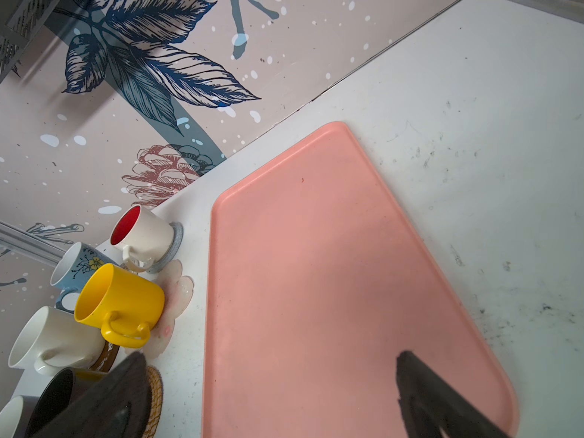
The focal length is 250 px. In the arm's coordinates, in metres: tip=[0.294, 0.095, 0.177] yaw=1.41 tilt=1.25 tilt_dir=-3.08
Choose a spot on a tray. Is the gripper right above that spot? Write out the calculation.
Tray: at (330, 293)
Spot straight below the gripper: (384, 408)
Gap right in the image ≈ -0.027 m
Gap up in the image ≈ 0.097 m
Image right, in the arm's axes = (cos(yaw), sin(yaw)) = (cos(1.41), sin(1.41)) = (0.160, 0.987)
Image up, in the arm's axes = (-sin(yaw), cos(yaw)) = (-0.987, 0.160)
Move = gap right × image right + gap up × image up = -0.027 × (0.160, 0.987) + 0.097 × (-0.987, 0.160) = (-0.100, -0.011) m
Target = tip + move = (0.294, 0.095) + (-0.100, -0.011) = (0.194, 0.084) m
Distance to move = √((-0.100)² + (-0.011)²) = 0.101 m
Lined up (within 0.02 m)? 0.101 ≥ 0.02, so no
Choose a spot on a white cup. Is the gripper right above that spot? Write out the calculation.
White cup: at (141, 235)
Spot straight below the gripper: (384, 408)
Gap right in the image ≈ -0.327 m
Gap up in the image ≈ 0.250 m
Image right, in the arm's axes = (cos(yaw), sin(yaw)) = (cos(1.41), sin(1.41)) = (0.160, 0.987)
Image up, in the arm's axes = (-sin(yaw), cos(yaw)) = (-0.987, 0.160)
Move = gap right × image right + gap up × image up = -0.327 × (0.160, 0.987) + 0.250 × (-0.987, 0.160) = (-0.299, -0.283) m
Target = tip + move = (0.294, 0.095) + (-0.299, -0.283) = (-0.005, -0.188) m
Distance to move = √((-0.299)² + (-0.283)²) = 0.412 m
Lined up (within 0.02 m)? 0.412 ≥ 0.02, so no
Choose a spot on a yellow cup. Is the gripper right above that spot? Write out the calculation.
Yellow cup: at (119, 305)
Spot straight below the gripper: (384, 408)
Gap right in the image ≈ -0.302 m
Gap up in the image ≈ 0.122 m
Image right, in the arm's axes = (cos(yaw), sin(yaw)) = (cos(1.41), sin(1.41)) = (0.160, 0.987)
Image up, in the arm's axes = (-sin(yaw), cos(yaw)) = (-0.987, 0.160)
Move = gap right × image right + gap up × image up = -0.302 × (0.160, 0.987) + 0.122 × (-0.987, 0.160) = (-0.169, -0.279) m
Target = tip + move = (0.294, 0.095) + (-0.169, -0.279) = (0.125, -0.184) m
Distance to move = √((-0.169)² + (-0.279)²) = 0.326 m
Lined up (within 0.02 m)? 0.326 ≥ 0.02, so no
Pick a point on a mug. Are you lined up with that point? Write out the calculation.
Mug: at (54, 344)
Spot straight below the gripper: (384, 408)
Gap right in the image ≈ -0.425 m
Gap up in the image ≈ 0.091 m
Image right, in the arm's axes = (cos(yaw), sin(yaw)) = (cos(1.41), sin(1.41)) = (0.160, 0.987)
Image up, in the arm's axes = (-sin(yaw), cos(yaw)) = (-0.987, 0.160)
Move = gap right × image right + gap up × image up = -0.425 × (0.160, 0.987) + 0.091 × (-0.987, 0.160) = (-0.158, -0.405) m
Target = tip + move = (0.294, 0.095) + (-0.158, -0.405) = (0.136, -0.310) m
Distance to move = √((-0.158)² + (-0.405)²) = 0.435 m
Lined up (within 0.02 m)? 0.435 ≥ 0.02, so no
